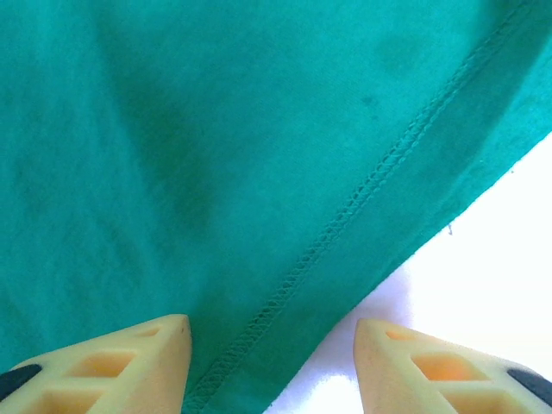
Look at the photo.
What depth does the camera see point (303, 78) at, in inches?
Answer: roughly 3.5 in
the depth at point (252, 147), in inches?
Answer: roughly 3.6 in
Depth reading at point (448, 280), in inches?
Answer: roughly 3.5 in
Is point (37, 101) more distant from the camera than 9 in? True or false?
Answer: false
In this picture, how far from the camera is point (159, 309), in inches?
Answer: roughly 4.0 in
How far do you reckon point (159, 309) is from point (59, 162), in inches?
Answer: roughly 2.1 in
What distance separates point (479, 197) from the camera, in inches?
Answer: roughly 3.4 in
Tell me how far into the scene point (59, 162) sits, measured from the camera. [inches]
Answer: roughly 4.0 in
